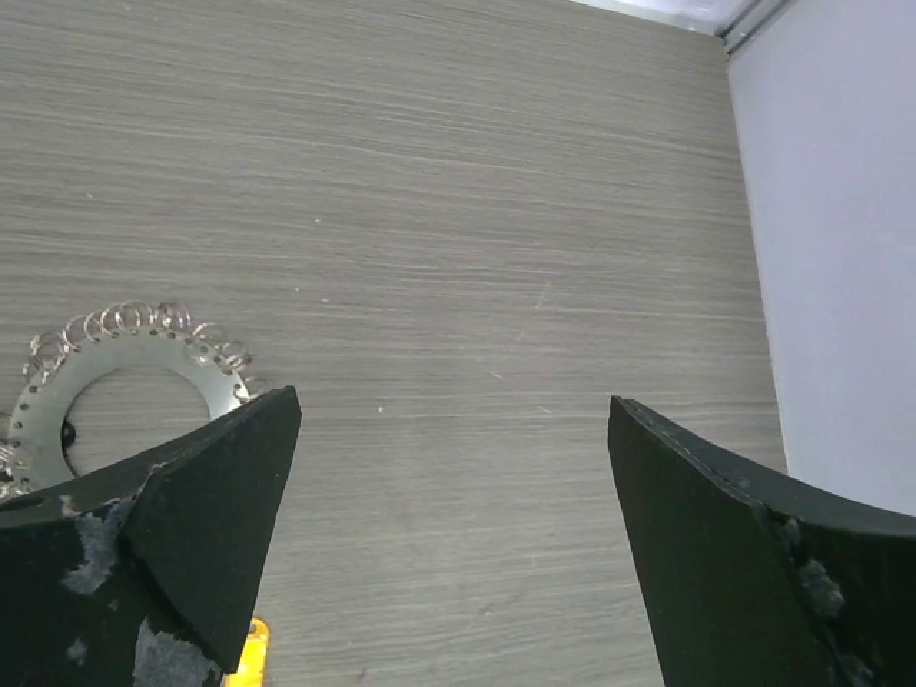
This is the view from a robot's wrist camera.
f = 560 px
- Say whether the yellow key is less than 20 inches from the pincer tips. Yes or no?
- yes
